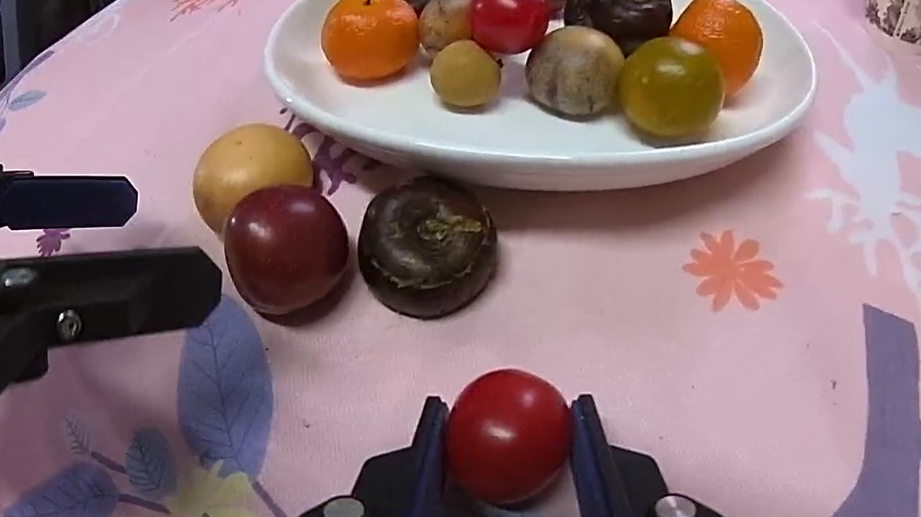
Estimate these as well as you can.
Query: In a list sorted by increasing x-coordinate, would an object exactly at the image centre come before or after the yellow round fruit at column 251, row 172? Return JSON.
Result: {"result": "after"}
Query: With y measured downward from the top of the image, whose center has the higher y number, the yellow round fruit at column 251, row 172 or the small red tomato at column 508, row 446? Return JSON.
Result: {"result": "the small red tomato"}
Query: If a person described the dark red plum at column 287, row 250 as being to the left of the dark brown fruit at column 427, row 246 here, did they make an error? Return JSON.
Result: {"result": "no"}
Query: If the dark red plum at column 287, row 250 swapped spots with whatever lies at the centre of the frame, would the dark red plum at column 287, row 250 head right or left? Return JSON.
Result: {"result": "right"}
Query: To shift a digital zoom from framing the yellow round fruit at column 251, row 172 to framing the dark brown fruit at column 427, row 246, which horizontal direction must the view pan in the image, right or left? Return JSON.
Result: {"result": "right"}
